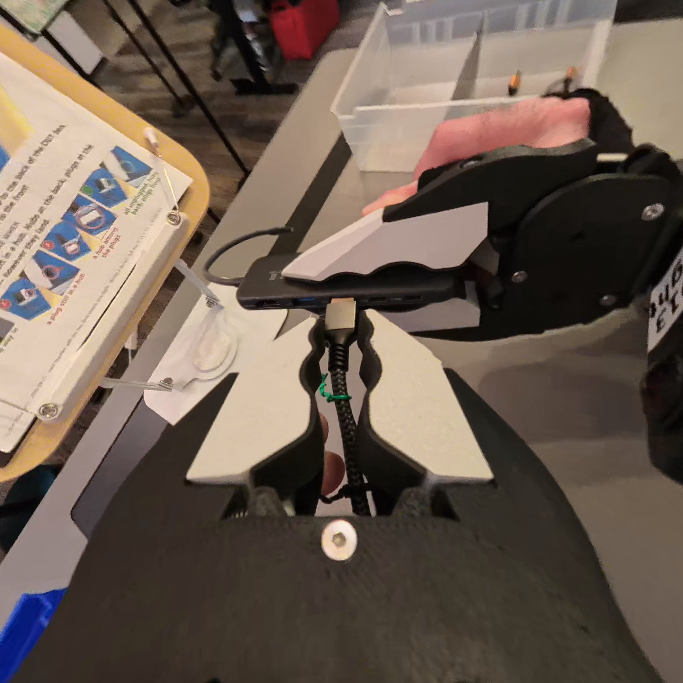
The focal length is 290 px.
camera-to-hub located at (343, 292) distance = 0.147 m.
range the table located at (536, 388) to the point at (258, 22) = 3.503 m.
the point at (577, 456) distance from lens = 0.262 m.
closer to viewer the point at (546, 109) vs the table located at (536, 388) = The point at (546, 109).
